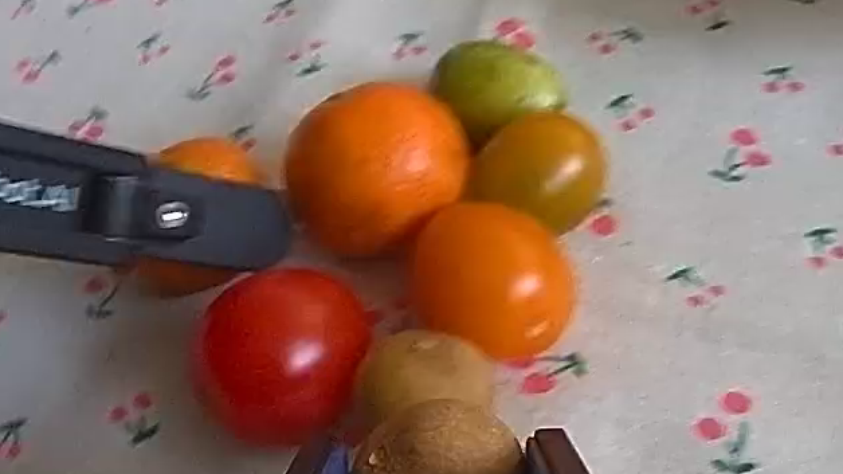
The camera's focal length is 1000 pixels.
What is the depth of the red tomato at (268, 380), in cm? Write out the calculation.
True size ~ 3.9 cm
Endpoints: (246, 443), (309, 267)
Size in pixels = sqrt((309 - 246)**2 + (443 - 267)**2) = 187 px
Depth = focal length * true size / size in pixels = 1000 * 3.9 / 187 = 20.9 cm
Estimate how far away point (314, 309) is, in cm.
19.9
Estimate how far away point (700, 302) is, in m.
0.220
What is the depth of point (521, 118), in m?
0.237
